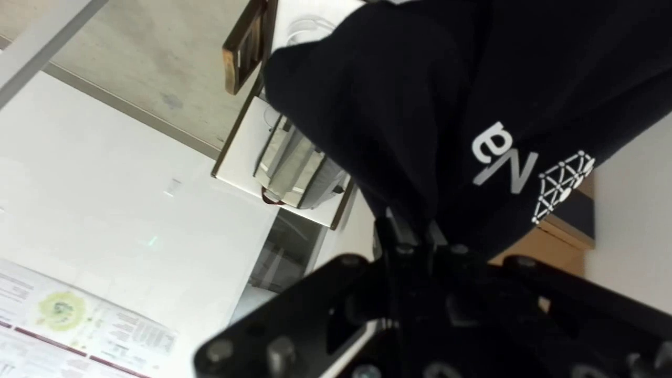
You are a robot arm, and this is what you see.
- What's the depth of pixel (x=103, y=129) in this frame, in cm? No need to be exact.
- 287 cm.
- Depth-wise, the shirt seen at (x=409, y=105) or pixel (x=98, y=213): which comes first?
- The shirt seen at (x=409, y=105).
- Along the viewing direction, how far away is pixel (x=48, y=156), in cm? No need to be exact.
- 266 cm.
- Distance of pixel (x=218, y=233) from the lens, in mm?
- 3003 mm.
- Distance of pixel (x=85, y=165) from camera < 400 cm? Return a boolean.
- True
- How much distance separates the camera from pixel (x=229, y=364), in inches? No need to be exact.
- 3 in.
